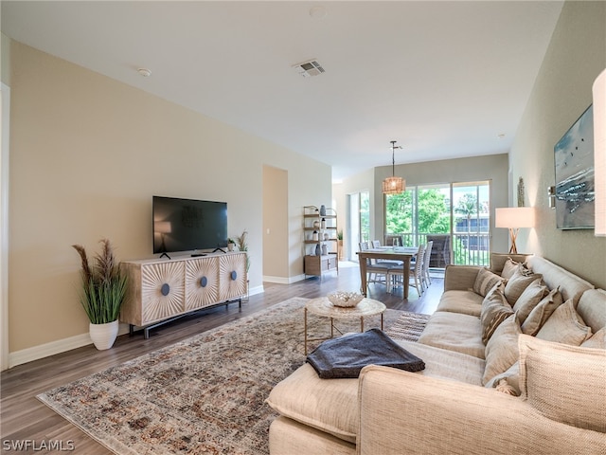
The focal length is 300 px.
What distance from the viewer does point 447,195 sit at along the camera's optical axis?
7676 millimetres

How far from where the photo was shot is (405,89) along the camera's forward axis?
361 centimetres

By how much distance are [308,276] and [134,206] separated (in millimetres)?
4310

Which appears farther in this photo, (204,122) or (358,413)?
(204,122)

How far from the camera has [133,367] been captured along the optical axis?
2.58 m

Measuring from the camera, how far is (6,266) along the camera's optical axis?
2.60m

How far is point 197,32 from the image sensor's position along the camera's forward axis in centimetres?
255

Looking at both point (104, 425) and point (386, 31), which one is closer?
point (104, 425)

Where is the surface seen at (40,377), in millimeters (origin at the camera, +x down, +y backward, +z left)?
(1235, -2449, 2162)

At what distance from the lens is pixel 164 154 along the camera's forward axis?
393 centimetres

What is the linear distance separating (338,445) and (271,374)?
1301 millimetres

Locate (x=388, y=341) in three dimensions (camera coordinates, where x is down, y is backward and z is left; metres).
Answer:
(0.69, -1.80, -0.52)

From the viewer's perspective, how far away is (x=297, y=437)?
1303mm

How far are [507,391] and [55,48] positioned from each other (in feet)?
13.6

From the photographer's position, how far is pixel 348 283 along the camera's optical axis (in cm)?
643

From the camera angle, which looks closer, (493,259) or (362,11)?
(362,11)

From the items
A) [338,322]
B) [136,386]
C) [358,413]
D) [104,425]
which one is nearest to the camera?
[358,413]

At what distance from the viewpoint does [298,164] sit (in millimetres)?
6738

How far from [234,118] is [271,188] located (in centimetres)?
218

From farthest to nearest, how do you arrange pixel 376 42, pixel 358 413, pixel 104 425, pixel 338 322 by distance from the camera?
1. pixel 338 322
2. pixel 376 42
3. pixel 104 425
4. pixel 358 413

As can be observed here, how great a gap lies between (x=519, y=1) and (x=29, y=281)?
15.5ft

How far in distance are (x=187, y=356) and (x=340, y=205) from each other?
8711 millimetres

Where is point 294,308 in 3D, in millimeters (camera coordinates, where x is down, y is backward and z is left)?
(1195, -4395, 133)
